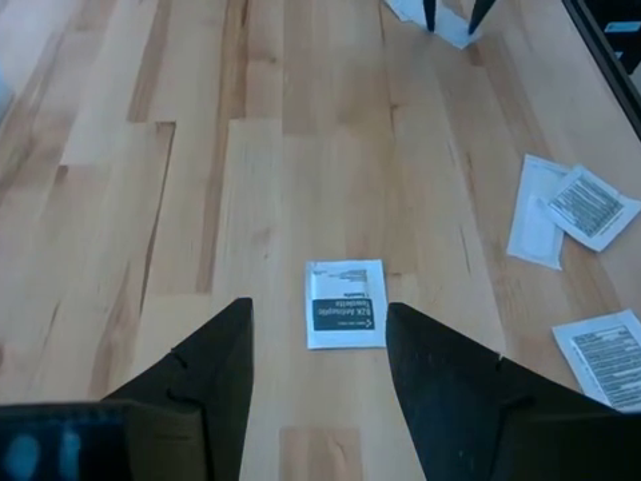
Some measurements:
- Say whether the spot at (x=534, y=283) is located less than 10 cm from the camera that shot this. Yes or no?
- No
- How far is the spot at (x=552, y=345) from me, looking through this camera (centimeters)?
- Approx. 26.1 cm
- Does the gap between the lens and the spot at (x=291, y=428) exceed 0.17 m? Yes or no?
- Yes
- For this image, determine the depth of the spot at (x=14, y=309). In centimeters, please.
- Approx. 25.9 cm
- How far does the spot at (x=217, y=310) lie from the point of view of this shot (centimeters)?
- Approx. 26.4 cm
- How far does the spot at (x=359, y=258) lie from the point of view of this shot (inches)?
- Approx. 11.3 in
